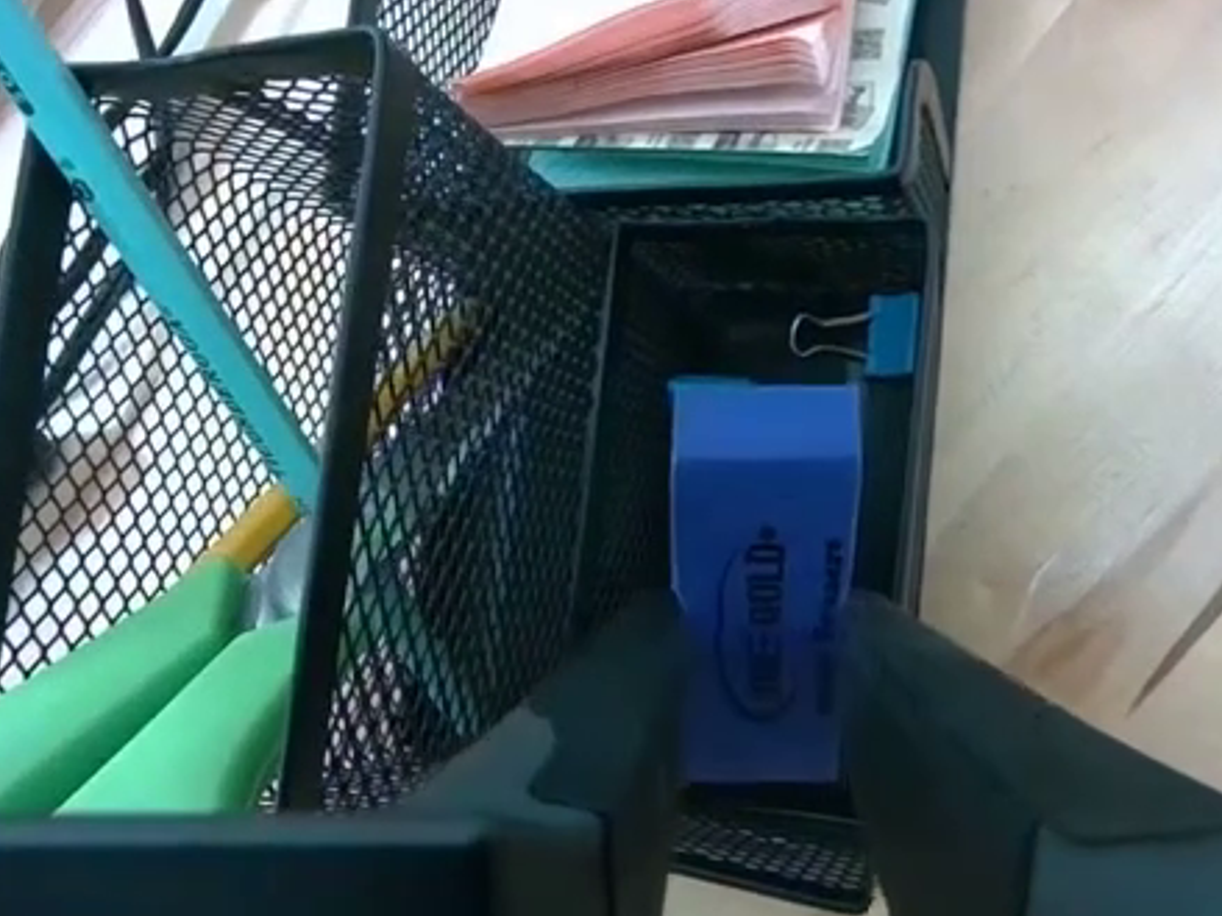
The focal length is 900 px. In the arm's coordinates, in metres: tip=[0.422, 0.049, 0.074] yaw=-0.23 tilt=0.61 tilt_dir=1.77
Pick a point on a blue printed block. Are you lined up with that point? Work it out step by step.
Blue printed block: at (766, 522)
Going straight down, the gripper lands at: (759, 628)
Offset right in the picture ~ 0.004 m
Offset up in the picture ~ 0.011 m
Picture right, in the arm's axes = (cos(yaw), sin(yaw)) = (cos(-0.23), sin(-0.23)) = (0.974, -0.228)
Picture up, in the arm's axes = (-sin(yaw), cos(yaw)) = (0.228, 0.974)
Move = offset right * picture right + offset up * picture up = 0.004 * (0.974, -0.228) + 0.011 * (0.228, 0.974) = (0.006, 0.010) m
Goal = tip + move = (0.422, 0.049) + (0.006, 0.010) = (0.428, 0.059) m
Length of the move = sqrt(0.006**2 + 0.010**2) = 0.012 m
Lined up (within 0.02 m)? 0.012 < 0.02, so yes
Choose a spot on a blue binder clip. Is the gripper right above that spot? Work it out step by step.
Blue binder clip: at (889, 329)
Going straight down, the gripper lands at: (759, 628)
Offset right in the picture ~ 0.015 m
Offset up in the picture ~ 0.055 m
Picture right, in the arm's axes = (cos(yaw), sin(yaw)) = (cos(-0.23), sin(-0.23)) = (0.974, -0.228)
Picture up, in the arm's axes = (-sin(yaw), cos(yaw)) = (0.228, 0.974)
Move = offset right * picture right + offset up * picture up = 0.015 * (0.974, -0.228) + 0.055 * (0.228, 0.974) = (0.027, 0.050) m
Goal = tip + move = (0.422, 0.049) + (0.027, 0.050) = (0.449, 0.099) m
Length of the move = sqrt(0.027**2 + 0.050**2) = 0.057 m
Lined up (within 0.02 m)? 0.057 >= 0.02, so no
